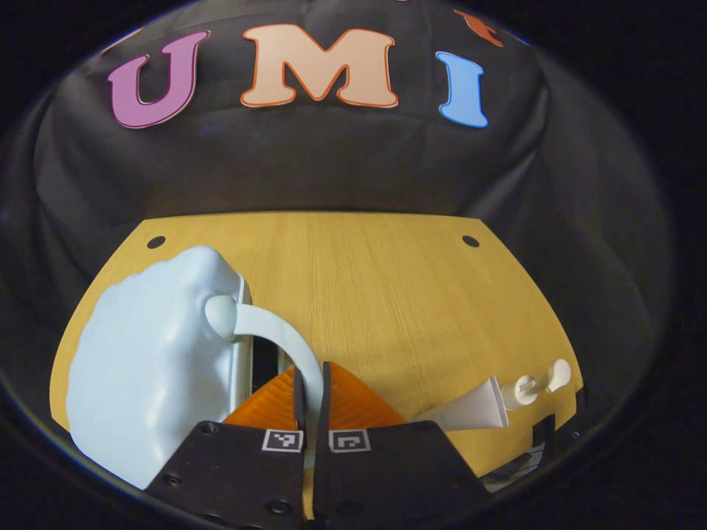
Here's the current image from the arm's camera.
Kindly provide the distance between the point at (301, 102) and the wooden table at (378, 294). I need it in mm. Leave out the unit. 477
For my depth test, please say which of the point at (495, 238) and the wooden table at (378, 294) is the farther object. point at (495, 238)
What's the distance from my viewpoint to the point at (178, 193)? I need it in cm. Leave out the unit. 47.1
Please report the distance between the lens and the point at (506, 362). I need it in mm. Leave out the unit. 324
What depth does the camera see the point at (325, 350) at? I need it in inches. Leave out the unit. 12.6
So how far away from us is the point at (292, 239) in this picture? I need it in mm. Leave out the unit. 515
